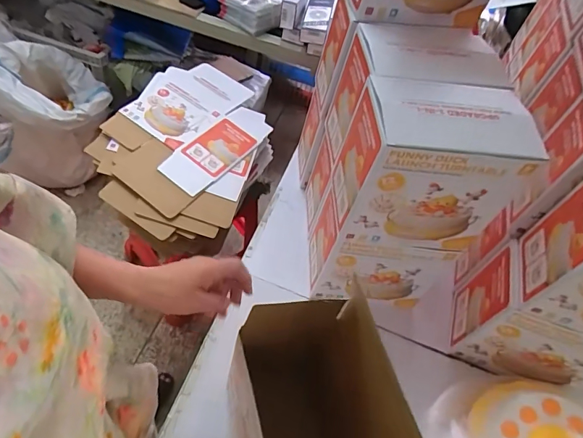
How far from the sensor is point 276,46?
135.8 cm

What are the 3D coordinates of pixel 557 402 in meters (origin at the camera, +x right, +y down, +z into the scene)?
(0.367, 0.255, 0.616)

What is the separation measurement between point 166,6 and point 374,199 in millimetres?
1230

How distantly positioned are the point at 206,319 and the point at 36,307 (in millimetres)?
1306

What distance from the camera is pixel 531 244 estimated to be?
652 mm

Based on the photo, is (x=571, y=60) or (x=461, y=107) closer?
(x=461, y=107)

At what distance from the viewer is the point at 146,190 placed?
37.10 inches

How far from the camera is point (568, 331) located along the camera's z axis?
618mm

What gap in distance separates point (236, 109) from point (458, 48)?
681 millimetres

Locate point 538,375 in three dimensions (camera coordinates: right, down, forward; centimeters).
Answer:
(39.8, 25.4, 71.7)

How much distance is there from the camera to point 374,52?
0.598 meters

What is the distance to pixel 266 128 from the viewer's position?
3.787 ft

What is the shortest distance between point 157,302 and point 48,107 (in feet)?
4.282

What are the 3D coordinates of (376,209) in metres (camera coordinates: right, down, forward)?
(0.112, -0.012, 0.573)

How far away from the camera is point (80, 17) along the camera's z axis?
1.738 meters

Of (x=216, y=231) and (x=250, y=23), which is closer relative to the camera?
(x=216, y=231)

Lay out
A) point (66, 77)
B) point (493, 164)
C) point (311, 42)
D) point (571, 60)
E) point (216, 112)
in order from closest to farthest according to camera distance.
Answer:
point (493, 164), point (571, 60), point (216, 112), point (311, 42), point (66, 77)

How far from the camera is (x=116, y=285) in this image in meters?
0.427

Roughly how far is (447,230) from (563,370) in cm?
30.6

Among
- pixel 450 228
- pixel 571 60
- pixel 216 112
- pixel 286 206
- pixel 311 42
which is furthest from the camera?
pixel 311 42

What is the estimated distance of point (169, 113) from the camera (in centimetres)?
109.1

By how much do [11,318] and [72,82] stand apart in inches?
65.74

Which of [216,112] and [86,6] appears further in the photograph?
[86,6]
